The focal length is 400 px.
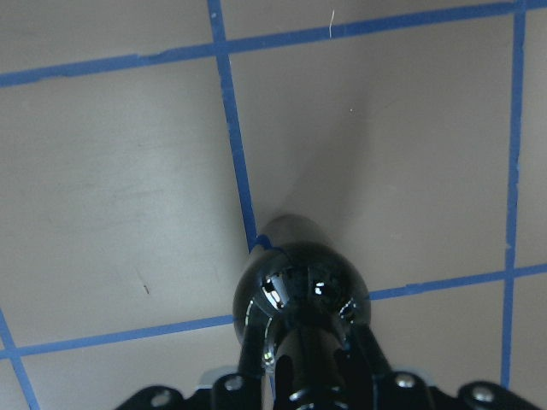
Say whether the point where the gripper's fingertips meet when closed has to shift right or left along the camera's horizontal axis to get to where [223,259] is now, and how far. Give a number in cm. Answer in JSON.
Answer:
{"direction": "left", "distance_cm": 6.1}

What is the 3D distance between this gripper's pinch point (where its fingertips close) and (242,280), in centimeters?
6.5

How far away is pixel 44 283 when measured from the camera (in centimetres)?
35.5

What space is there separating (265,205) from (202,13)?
0.161 metres

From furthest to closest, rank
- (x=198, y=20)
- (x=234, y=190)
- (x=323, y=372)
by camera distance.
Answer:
(x=234, y=190) → (x=198, y=20) → (x=323, y=372)

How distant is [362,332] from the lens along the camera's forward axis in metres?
0.148

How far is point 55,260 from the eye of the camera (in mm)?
350

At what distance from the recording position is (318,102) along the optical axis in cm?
32.6

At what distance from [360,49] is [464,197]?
0.533ft

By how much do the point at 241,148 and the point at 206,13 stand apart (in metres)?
0.106

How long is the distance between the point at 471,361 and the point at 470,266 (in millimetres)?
110

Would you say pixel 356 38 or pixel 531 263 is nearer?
pixel 356 38

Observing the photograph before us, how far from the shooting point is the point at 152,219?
345 mm

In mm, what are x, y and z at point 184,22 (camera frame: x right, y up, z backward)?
(-71, 139, -303)

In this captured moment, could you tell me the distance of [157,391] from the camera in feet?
0.346

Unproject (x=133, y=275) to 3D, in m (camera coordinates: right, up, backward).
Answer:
(-0.130, -0.065, -0.359)

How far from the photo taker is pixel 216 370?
39.2 cm

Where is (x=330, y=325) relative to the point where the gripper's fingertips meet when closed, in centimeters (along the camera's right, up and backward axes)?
(1.1, 0.7, -0.8)

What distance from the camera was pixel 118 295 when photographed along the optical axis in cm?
36.4

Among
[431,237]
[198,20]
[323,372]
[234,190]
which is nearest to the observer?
[323,372]

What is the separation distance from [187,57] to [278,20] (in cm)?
7.6

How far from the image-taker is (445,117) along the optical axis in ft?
1.103

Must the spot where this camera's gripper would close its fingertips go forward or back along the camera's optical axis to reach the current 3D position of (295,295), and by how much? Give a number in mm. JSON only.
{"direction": "forward", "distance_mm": 29}

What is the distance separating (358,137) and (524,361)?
0.996ft

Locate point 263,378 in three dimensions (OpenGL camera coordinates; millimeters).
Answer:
(-5, -63, -142)

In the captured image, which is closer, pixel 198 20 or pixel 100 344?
pixel 198 20

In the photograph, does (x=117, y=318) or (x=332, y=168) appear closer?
(x=332, y=168)
